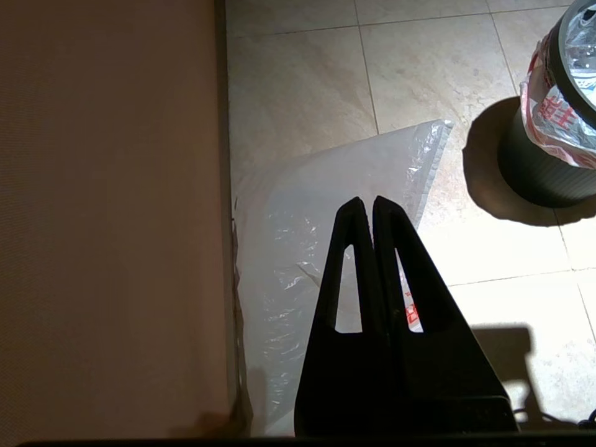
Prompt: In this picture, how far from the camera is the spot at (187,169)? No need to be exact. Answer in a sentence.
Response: The distance from the camera to the spot at (187,169) comes out to 529 millimeters.

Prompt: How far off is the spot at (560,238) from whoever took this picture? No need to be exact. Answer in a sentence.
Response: Along the camera's viewing axis, the spot at (560,238) is 708 millimeters out.

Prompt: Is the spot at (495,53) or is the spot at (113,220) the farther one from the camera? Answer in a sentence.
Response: Out of the spot at (495,53) and the spot at (113,220), the one further from the camera is the spot at (495,53).

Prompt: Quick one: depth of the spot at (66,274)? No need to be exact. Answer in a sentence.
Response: The picture puts the spot at (66,274) at a depth of 249 millimeters.

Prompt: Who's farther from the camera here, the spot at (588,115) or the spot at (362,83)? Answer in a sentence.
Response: Of the spot at (588,115) and the spot at (362,83), the one farther from the camera is the spot at (362,83).

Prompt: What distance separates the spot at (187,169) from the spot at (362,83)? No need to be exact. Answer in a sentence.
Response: The distance of the spot at (187,169) from the spot at (362,83) is about 514 millimeters.

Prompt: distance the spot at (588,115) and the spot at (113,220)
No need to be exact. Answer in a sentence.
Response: The distance separating the spot at (588,115) and the spot at (113,220) is roughly 534 millimeters.

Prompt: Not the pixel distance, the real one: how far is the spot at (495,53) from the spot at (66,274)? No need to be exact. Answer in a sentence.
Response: The Euclidean distance from the spot at (495,53) to the spot at (66,274) measures 970 millimeters.

